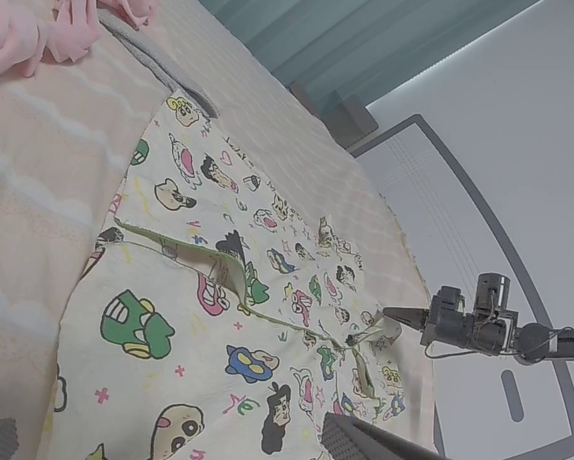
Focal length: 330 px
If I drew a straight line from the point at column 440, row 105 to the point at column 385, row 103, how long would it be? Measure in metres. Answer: 0.32
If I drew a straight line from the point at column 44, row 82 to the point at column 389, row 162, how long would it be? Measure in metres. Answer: 1.58
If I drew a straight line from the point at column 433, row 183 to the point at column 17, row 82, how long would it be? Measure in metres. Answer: 1.55
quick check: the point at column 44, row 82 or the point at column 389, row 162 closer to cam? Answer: point at column 44, row 82
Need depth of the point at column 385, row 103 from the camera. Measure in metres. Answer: 1.87
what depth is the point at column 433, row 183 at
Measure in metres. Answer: 1.48
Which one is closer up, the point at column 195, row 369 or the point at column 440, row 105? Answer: point at column 195, row 369
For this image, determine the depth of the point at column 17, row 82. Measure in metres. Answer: 0.18
